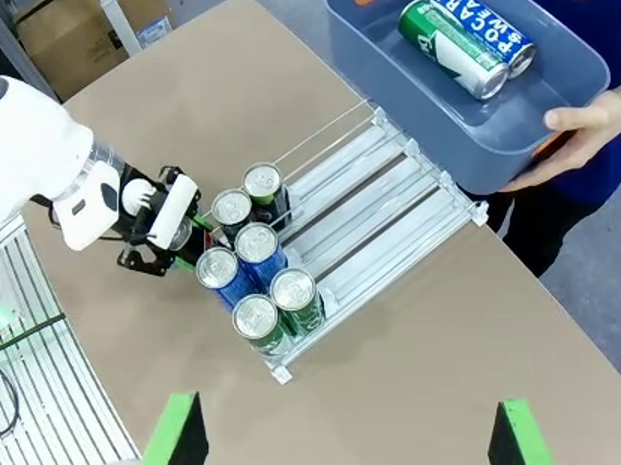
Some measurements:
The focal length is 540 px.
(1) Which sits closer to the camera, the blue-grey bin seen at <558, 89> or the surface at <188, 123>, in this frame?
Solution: The blue-grey bin seen at <558, 89>.
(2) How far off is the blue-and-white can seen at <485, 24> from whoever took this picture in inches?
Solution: Roughly 22.4in.
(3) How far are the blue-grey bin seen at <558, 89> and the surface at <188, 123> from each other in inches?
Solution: Roughly 23.7in.
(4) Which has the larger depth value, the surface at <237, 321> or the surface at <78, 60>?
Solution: The surface at <78, 60>.
